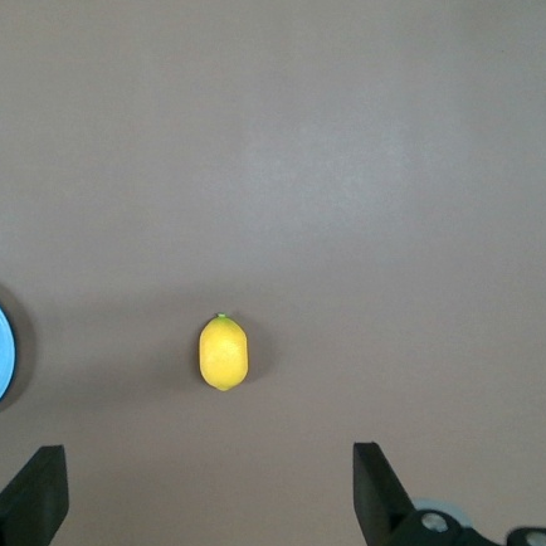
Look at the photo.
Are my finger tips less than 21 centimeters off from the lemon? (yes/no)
no
